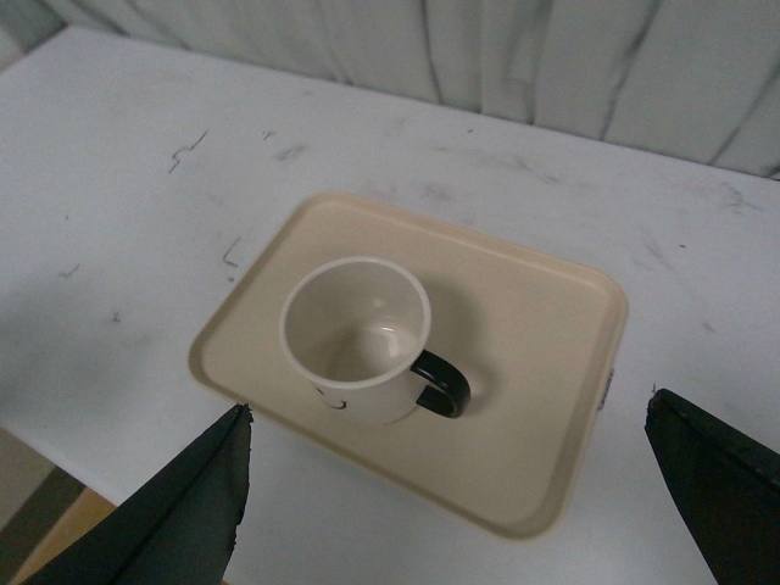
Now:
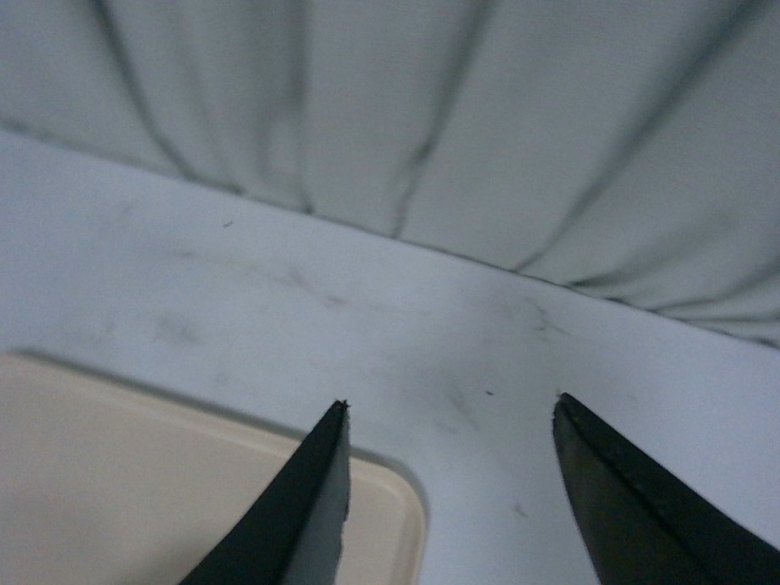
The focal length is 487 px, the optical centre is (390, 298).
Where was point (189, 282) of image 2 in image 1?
[444, 164]
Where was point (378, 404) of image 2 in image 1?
[586, 245]
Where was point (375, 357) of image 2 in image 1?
[584, 216]
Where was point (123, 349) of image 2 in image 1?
[401, 200]
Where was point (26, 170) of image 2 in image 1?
[337, 101]
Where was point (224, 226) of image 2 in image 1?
[469, 131]
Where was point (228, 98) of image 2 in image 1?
[491, 24]
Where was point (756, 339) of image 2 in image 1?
out of view
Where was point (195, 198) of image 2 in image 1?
[447, 115]
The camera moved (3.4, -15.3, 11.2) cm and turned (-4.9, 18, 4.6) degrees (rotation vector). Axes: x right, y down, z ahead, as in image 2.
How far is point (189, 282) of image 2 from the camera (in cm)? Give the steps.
Same point in image 1: (444, 164)
Lens distortion: small
Without the rotation = (444, 164) rotated by (4.9, -18, -4.6) degrees = (275, 117)
Disparity in y = 117 - 282 = -165 px
Pixels from centre = 117 - 298 = -181 px
Depth = (focal length × move down - pixels from centre × move ahead) / disparity = (487 × (-15.3) - (-181) × 11.2) / (-165) = (-7451.1 - (-2027.2)) / (-165) = -5423.9 / (-165) = 32.9 cm
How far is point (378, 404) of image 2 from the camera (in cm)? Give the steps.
Same point in image 1: (586, 245)
Lens distortion: small
Without the rotation = (586, 245) rotated by (4.9, -18, -4.6) degrees = (419, 198)
Disparity in y = 198 - 404 = -206 px
Pixels from centre = 198 - 298 = -100 px
Depth = (focal length × move down - pixels from centre × move ahead) / disparity = (487 × (-15.3) - (-100) × 11.2) / (-206) = (-7451.1 - (-1120)) / (-206) = -6331.1 / (-206) = 30.7 cm
